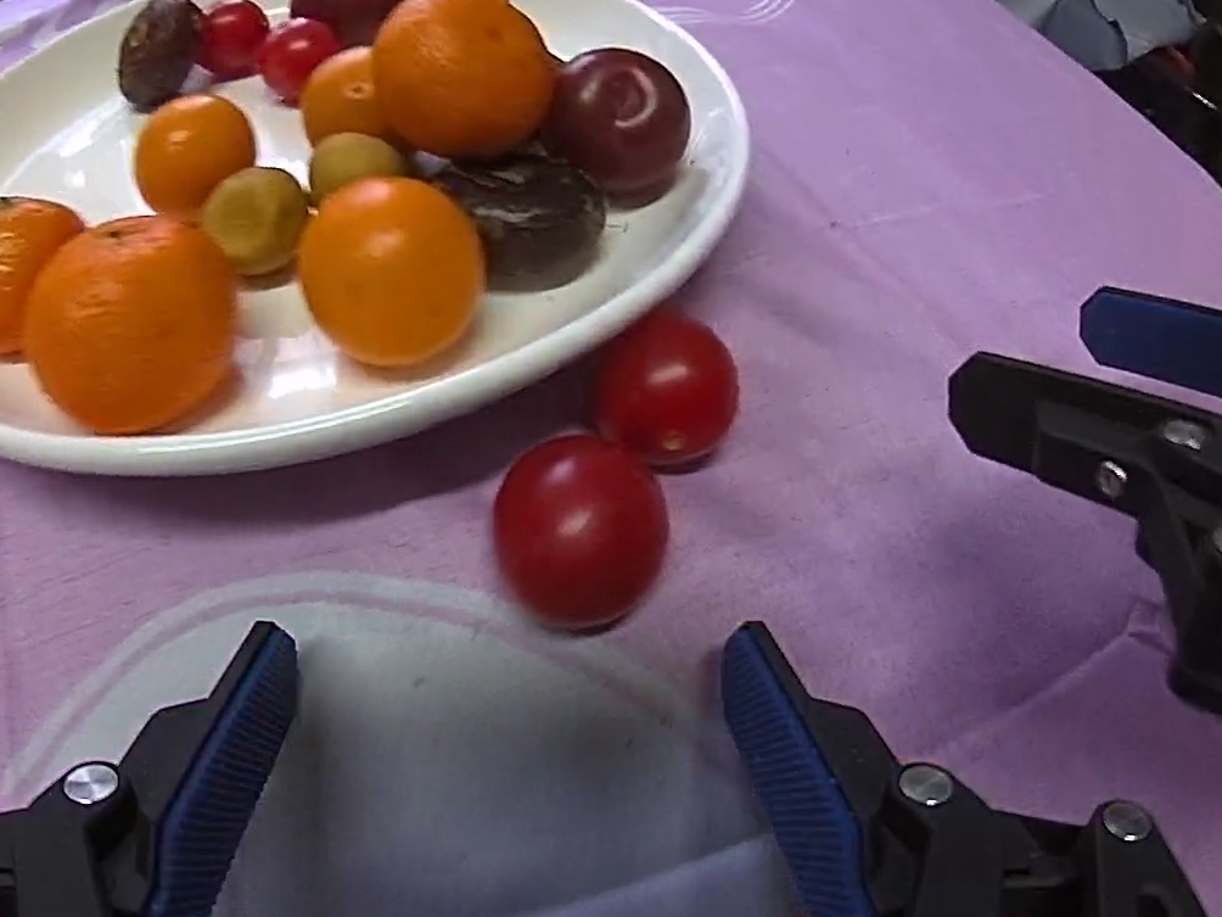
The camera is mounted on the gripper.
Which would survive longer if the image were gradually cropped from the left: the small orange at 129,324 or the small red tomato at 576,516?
the small red tomato
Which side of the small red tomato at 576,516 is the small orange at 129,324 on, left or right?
left
